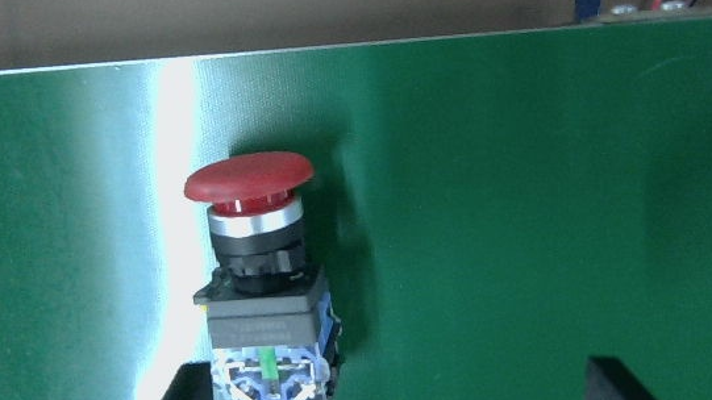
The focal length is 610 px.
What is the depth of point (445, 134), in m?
0.197
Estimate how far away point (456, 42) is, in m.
0.191
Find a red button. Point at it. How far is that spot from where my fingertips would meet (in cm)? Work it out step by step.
Where the fingertips would meet: at (395, 373), depth ≈ 16.0 cm
Red button: at (244, 184), depth ≈ 17.7 cm
Ahead = object depth − fingertip depth = 17.7 − 16.0 = 1.7 cm
Right of the fingertips ≈ -4.2 cm
Down from the fingertips ≈ -4.8 cm
Straight-line distance = √(ahead² + right² + down²) = √(1.7² + (-4.2)² + (-4.8)²) = 6.6 cm
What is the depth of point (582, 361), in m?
0.200
